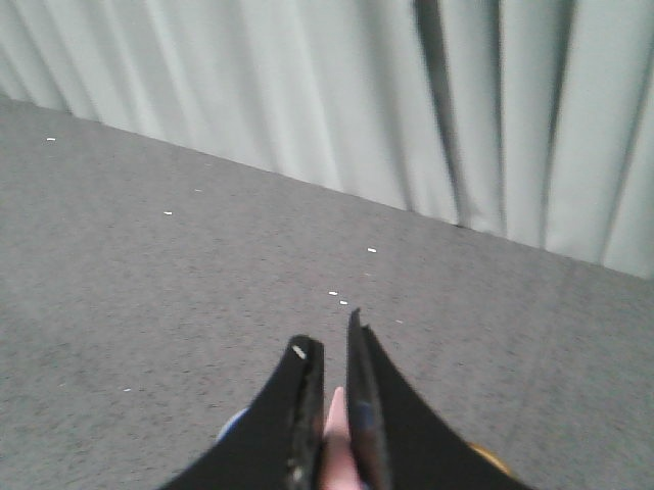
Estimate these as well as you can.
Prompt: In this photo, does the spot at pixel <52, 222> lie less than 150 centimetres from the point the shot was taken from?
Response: Yes.

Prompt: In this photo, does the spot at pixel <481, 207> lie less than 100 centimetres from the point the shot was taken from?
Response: Yes.

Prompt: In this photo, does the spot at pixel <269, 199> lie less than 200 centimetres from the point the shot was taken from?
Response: Yes.

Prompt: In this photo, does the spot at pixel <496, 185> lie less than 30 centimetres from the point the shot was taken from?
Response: No.

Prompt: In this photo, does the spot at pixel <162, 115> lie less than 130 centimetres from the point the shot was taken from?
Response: Yes.

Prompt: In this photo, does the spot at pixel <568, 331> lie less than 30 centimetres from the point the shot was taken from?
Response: No.

